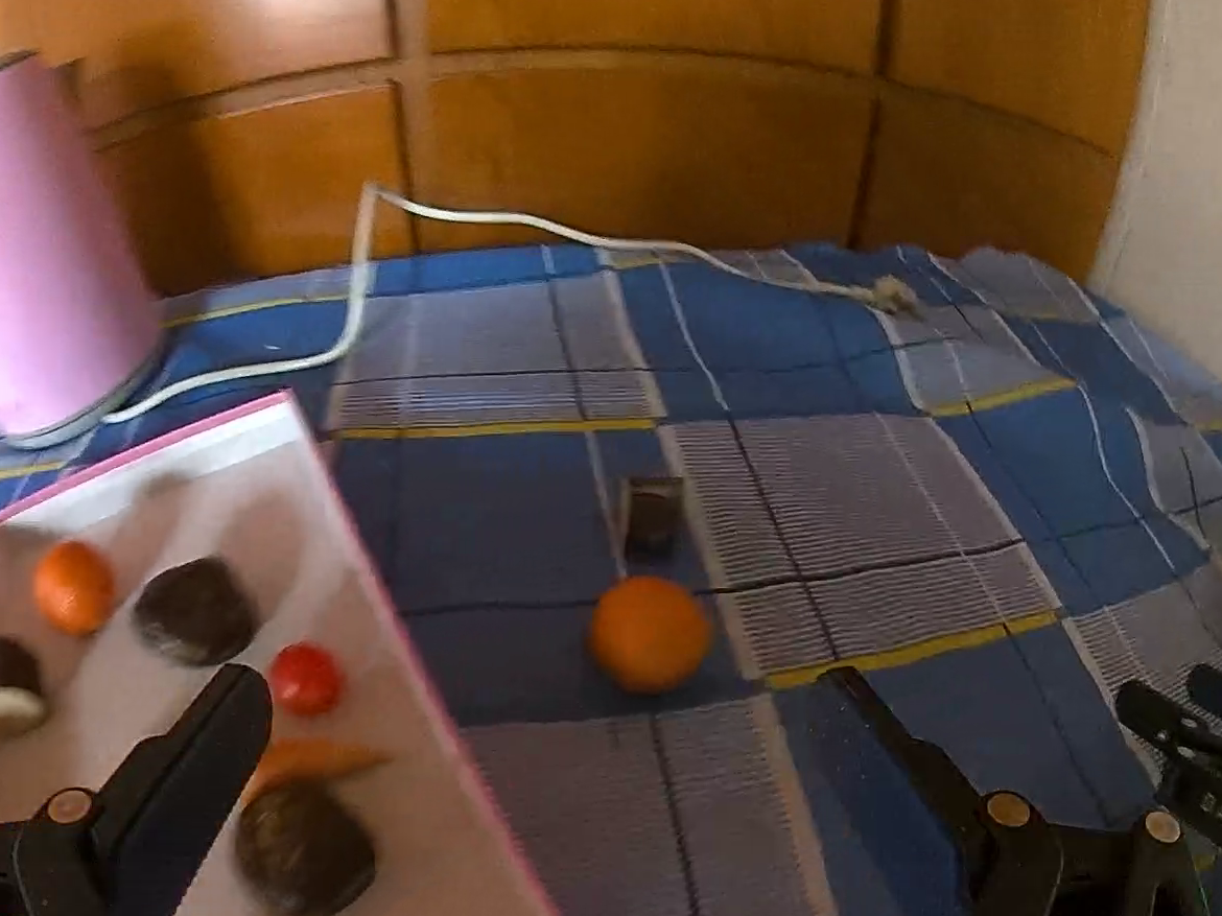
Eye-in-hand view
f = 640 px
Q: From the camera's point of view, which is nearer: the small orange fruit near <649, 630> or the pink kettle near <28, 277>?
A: Going with the small orange fruit.
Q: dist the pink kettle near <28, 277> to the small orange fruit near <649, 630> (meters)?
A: 0.365 m
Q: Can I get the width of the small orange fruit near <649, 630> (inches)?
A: Close to 1.6 in.
